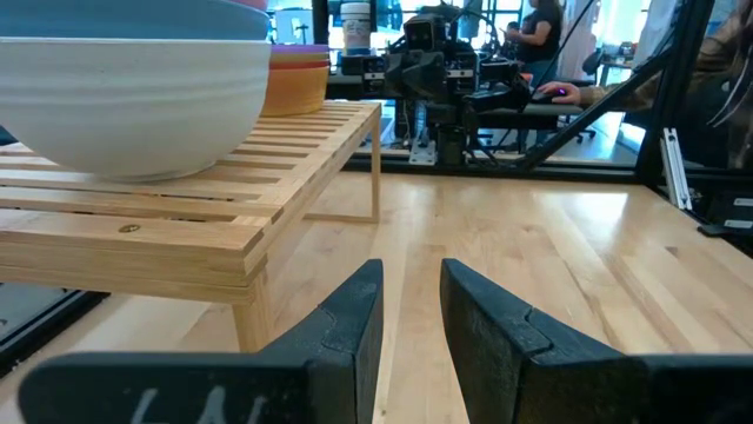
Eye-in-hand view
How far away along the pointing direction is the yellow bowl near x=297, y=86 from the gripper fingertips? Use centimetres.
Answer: 31.0 cm.
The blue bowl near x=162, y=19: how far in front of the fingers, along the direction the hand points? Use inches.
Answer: 3.0 in.
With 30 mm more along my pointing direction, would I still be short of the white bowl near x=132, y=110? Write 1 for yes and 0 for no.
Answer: 1
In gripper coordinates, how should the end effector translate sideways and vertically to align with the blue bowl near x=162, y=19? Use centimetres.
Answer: Left by 9.9 cm; up by 7.8 cm.
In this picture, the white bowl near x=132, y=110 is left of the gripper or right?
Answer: Left.
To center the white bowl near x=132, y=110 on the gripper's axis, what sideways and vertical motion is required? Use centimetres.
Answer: Left by 11.7 cm; up by 4.2 cm.
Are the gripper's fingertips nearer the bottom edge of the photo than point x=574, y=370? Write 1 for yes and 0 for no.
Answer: 0.
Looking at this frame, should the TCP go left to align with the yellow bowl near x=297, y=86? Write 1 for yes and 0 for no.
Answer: 1
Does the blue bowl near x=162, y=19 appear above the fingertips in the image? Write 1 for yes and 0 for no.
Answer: 1.
